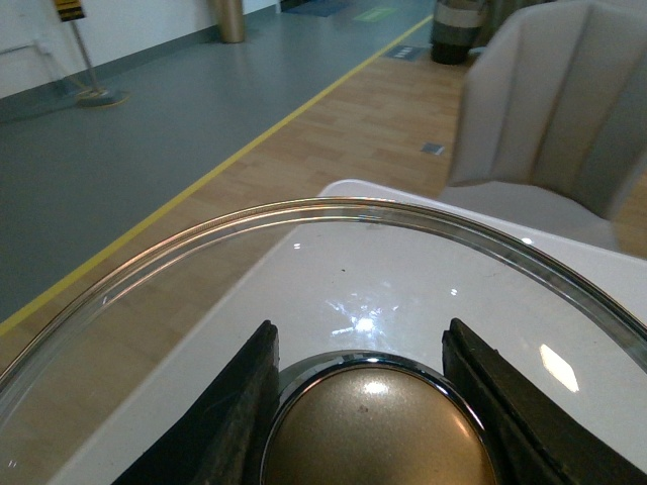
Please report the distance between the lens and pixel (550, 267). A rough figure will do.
Roughly 16 cm.
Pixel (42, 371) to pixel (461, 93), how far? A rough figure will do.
Roughly 113 cm.
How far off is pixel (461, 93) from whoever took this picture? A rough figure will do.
Roughly 106 cm.
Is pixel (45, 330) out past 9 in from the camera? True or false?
False.
